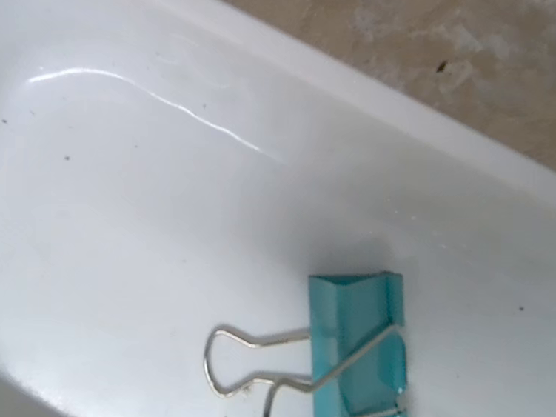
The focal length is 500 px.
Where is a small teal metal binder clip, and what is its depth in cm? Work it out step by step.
Location: (356, 382)
Endpoints: (213, 389), (406, 379)
Apparent size = sqrt((406 - 213)^2 + (389 - 379)^2) = 193 px
Real size: about 5.9 cm
Distance = focal length * real size / apparent size = 500 * 5.9 / 193 = 15.3 cm
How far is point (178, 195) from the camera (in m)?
0.160
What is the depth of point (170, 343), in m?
0.161
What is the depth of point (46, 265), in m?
0.163
